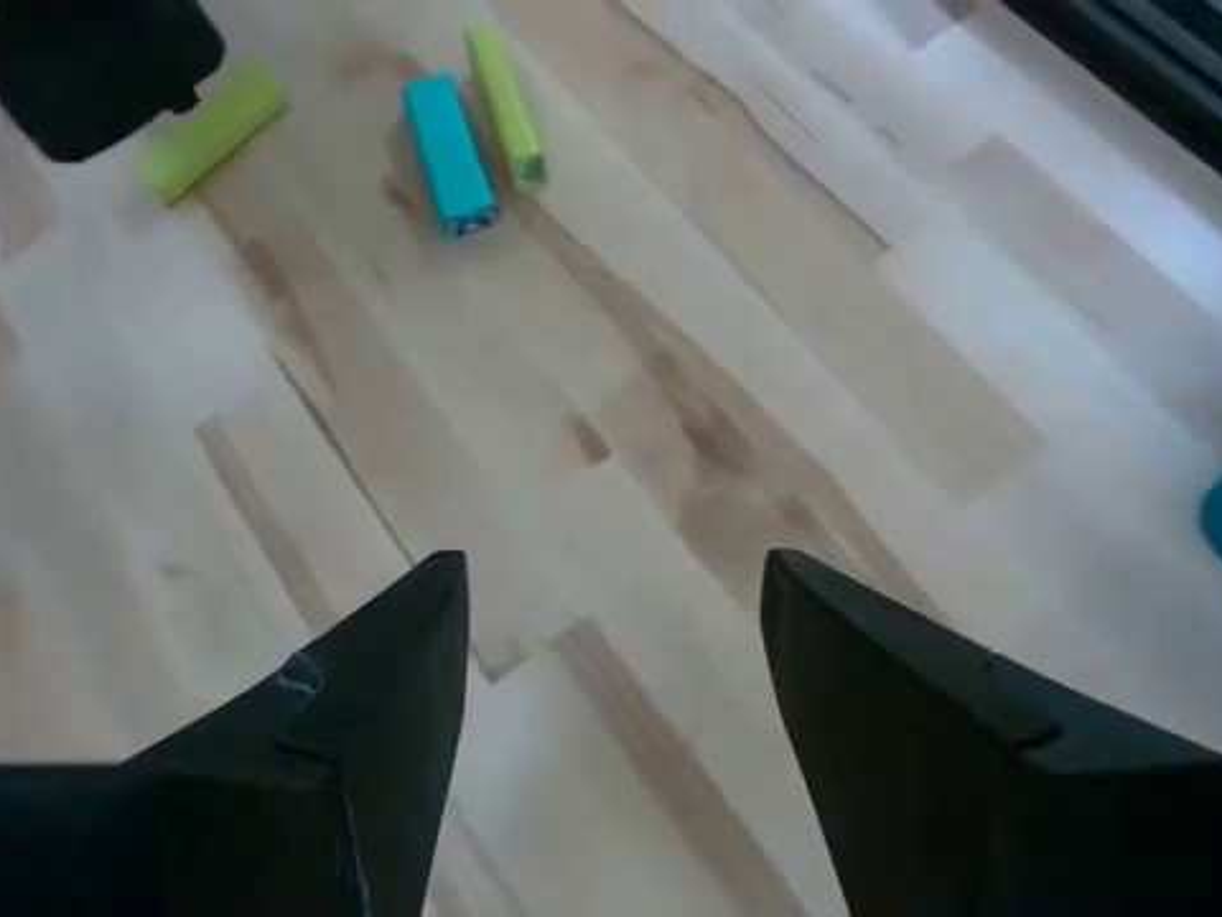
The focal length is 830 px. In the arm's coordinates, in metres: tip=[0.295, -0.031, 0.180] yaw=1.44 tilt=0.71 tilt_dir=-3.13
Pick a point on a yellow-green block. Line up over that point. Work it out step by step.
Yellow-green block: pixel (199, 138)
Spot straight below the gripper: (655, 689)
Gap right in the image ≈ -0.196 m
Gap up in the image ≈ 0.239 m
Image right, in the arm's axes = (cos(yaw), sin(yaw)) = (cos(1.44), sin(1.44)) = (0.130, 0.991)
Image up, in the arm's axes = (-sin(yaw), cos(yaw)) = (-0.991, 0.130)
Move = gap right × image right + gap up × image up = -0.196 × (0.130, 0.991) + 0.239 × (-0.991, 0.130) = (-0.262, -0.163) m
Target = tip + move = (0.295, -0.031) + (-0.262, -0.163) = (0.033, -0.194) m
Length of the move = √((-0.262)² + (-0.163)²) = 0.309 m
Lined up to begin with (within 0.02 m)? 0.309 ≥ 0.02, so no
